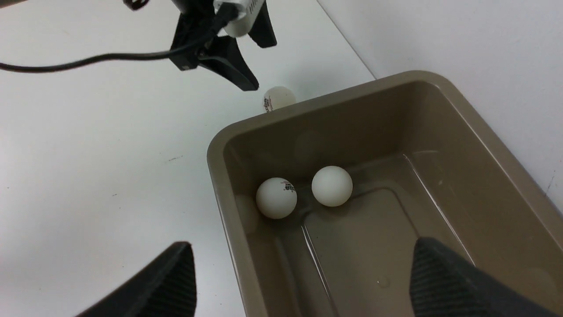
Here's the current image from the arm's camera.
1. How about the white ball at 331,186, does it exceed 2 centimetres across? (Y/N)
Y
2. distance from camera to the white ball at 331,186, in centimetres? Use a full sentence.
The white ball at 331,186 appears at a camera distance of 37.4 centimetres.
